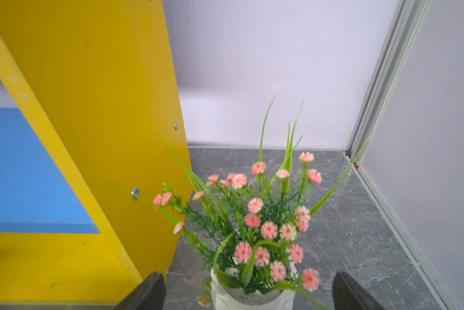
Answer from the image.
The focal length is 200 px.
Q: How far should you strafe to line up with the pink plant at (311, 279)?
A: 36 mm to the right
